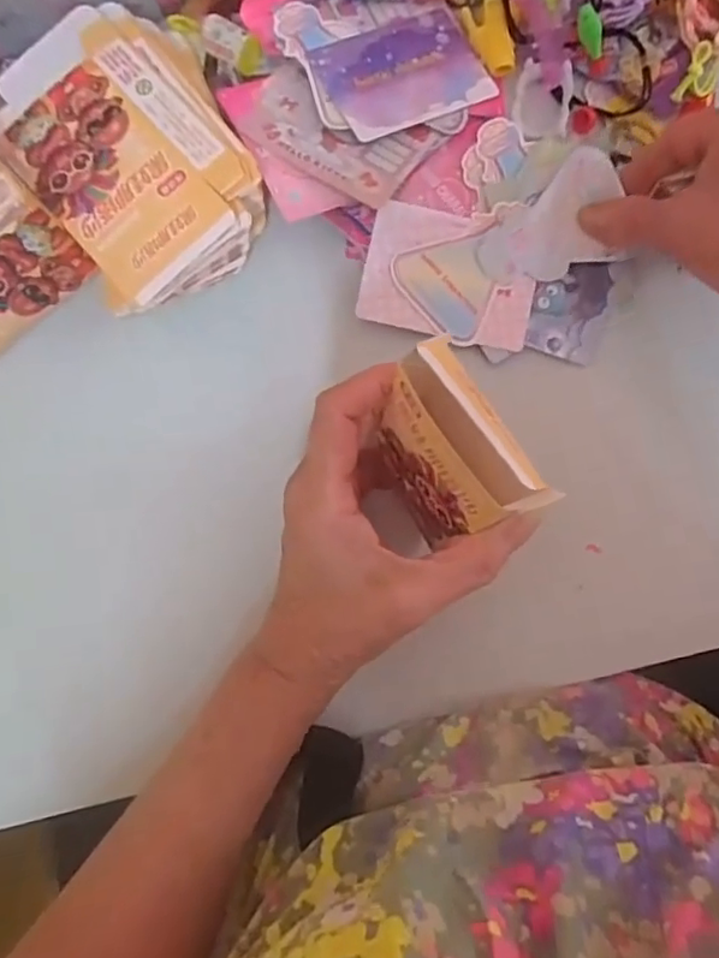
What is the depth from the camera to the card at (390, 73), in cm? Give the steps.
Edge pixels: (324, 99), (470, 45)
Actual size across the line of sight: about 8.3 cm
Size in the image = sqrt((470 - 324)^2 + (99 - 45)^2) = 156 px
Focal length: about 680 px
Distance = focal length * actual size / size in the image = 680 * 8.3 / 156 = 36.2 cm
